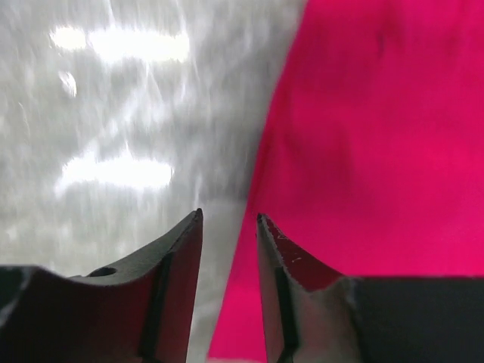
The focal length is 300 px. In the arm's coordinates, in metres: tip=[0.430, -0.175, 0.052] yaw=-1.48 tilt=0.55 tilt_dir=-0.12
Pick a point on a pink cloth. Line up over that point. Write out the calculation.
Pink cloth: pixel (368, 175)
Spot straight below the gripper: (224, 191)
Gap right in the image: about 0.088 m
Gap up in the image: about 0.011 m
Image right, in the arm's axes = (cos(yaw), sin(yaw)) = (cos(-1.48), sin(-1.48)) = (0.091, -0.996)
Image up, in the arm's axes = (-sin(yaw), cos(yaw)) = (0.996, 0.091)
Move = gap right * image right + gap up * image up = 0.088 * (0.091, -0.996) + 0.011 * (0.996, 0.091) = (0.019, -0.087) m
Goal = tip + move = (0.430, -0.175) + (0.019, -0.087) = (0.449, -0.262) m
Length of the move = sqrt(0.019^2 + (-0.087)^2) = 0.089 m
Already lined up (within 0.02 m)? 0.089 >= 0.02, so no
